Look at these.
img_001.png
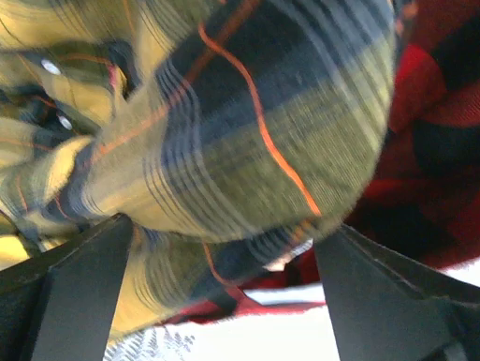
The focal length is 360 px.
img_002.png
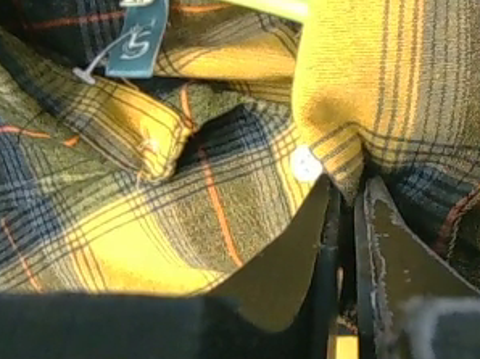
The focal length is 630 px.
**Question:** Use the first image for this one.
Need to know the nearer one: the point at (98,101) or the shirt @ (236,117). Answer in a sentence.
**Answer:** Between the point at (98,101) and the shirt @ (236,117), the one closer to the camera is the shirt @ (236,117).

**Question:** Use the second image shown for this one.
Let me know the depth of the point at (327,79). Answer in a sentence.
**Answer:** Seen from the camera, the point at (327,79) lies at a depth of 0.134 meters.

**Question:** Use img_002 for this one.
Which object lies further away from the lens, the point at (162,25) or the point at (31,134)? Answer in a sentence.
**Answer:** From the camera's viewpoint, the farther of the point at (162,25) and the point at (31,134) is the point at (31,134).

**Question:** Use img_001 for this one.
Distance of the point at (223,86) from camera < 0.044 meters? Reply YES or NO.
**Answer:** NO

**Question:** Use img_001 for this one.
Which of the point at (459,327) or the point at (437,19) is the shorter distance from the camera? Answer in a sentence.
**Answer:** Out of the point at (459,327) and the point at (437,19), closest to the camera is the point at (459,327).

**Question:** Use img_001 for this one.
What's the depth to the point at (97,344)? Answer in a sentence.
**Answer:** The z-distance from the camera to the point at (97,344) is 0.115 meters.

